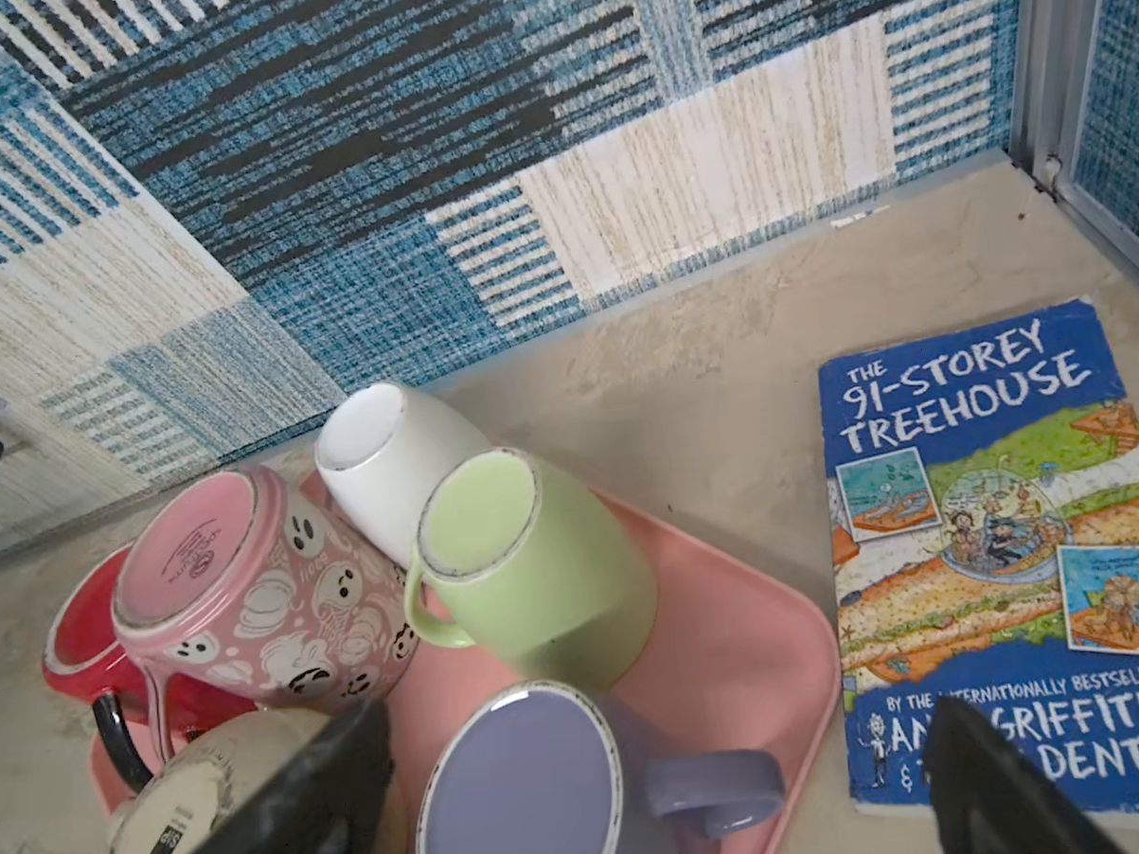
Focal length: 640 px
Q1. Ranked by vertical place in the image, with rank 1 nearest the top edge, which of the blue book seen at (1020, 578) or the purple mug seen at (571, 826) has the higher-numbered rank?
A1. the purple mug

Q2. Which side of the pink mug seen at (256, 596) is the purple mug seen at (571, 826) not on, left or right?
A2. left

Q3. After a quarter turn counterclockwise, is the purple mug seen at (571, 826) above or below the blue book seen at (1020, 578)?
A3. below

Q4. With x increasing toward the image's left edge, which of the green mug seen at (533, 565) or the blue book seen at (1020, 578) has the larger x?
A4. the green mug

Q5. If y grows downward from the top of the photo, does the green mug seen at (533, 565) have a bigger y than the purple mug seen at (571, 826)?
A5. no

